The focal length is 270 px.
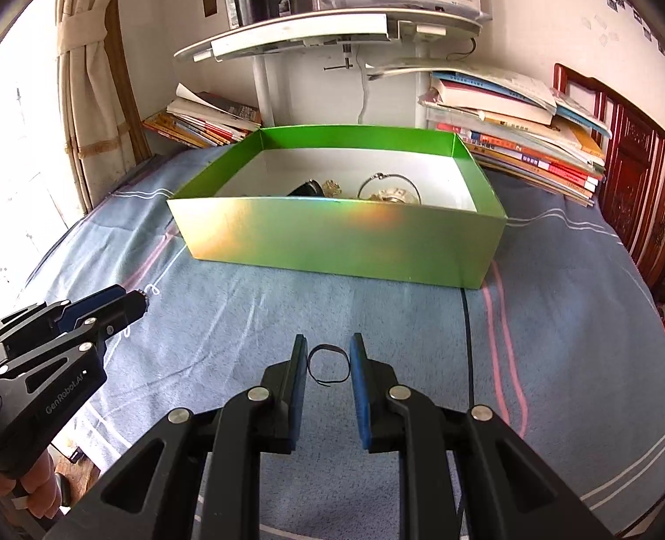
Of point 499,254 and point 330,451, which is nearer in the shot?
point 330,451

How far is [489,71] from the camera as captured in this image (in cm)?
24.9

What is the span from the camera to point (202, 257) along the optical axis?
0.819ft

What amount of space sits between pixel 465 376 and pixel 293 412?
132 millimetres

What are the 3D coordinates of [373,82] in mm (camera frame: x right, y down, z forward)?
(93, -421, 496)

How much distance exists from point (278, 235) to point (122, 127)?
1.863 ft

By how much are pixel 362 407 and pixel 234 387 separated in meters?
0.120

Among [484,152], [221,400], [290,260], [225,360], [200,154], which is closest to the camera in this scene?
[221,400]

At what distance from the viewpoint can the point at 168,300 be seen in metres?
0.220

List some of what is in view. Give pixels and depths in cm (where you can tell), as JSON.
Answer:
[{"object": "green box", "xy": [334, 243], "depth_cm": 20.2}, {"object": "thin dark band", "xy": [328, 364]}]

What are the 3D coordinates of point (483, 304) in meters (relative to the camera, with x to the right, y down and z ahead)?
(0.121, 0.027, 0.192)

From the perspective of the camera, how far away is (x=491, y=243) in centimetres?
16.9

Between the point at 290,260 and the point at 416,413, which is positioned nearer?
the point at 416,413

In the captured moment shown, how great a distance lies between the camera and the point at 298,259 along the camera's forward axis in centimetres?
22.2

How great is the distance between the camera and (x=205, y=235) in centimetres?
22.5

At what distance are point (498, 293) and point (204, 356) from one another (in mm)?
241

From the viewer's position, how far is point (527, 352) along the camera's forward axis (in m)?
0.157

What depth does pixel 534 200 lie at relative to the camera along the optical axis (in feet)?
0.931
